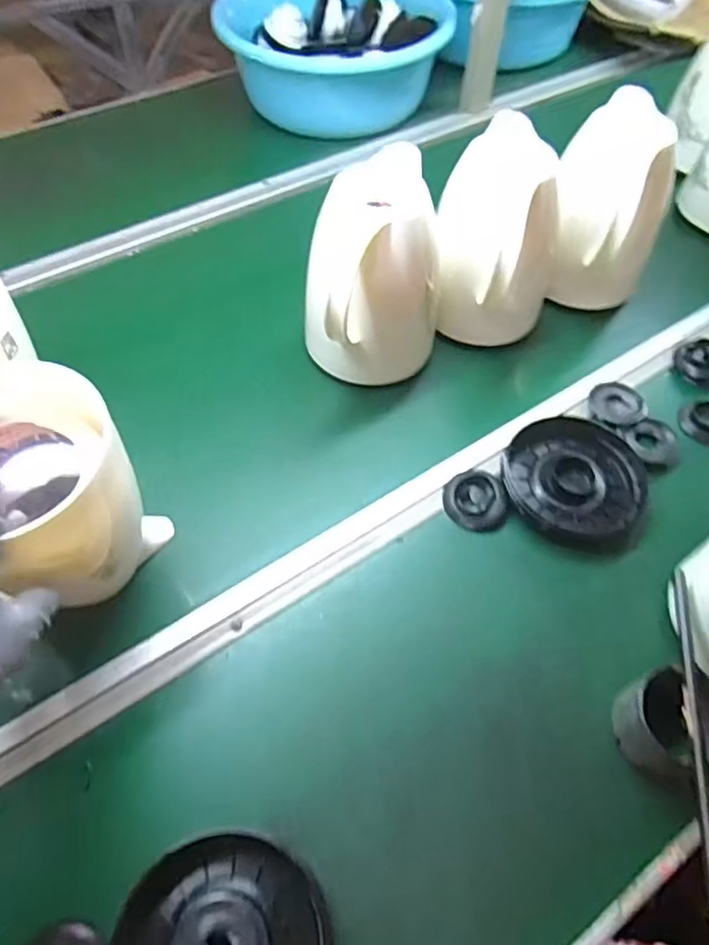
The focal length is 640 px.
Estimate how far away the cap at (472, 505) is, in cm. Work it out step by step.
Endpoints: (442, 501), (508, 501)
Physical size ~ 6.5 cm
Size in pixels = 508 - 442 = 66 px
Distance from the camera = focal length * physical size / size in pixels = 640 * 6.5 / 66 = 63.0 cm
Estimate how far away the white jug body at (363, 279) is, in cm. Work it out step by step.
Endpoints: (382, 148), (382, 387)
Physical size ~ 24.7 cm
Size in pixels = 387 - 148 = 239 px
Distance from the camera = focal length * physical size / size in pixels = 640 * 24.7 / 239 = 66.1 cm
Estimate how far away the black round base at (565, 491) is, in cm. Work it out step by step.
Endpoints: (501, 476), (648, 476)
Physical size ~ 14.6 cm
Size in pixels = 648 - 501 = 147 px
Distance from the camera = focal length * physical size / size in pixels = 640 * 14.6 / 147 = 63.6 cm
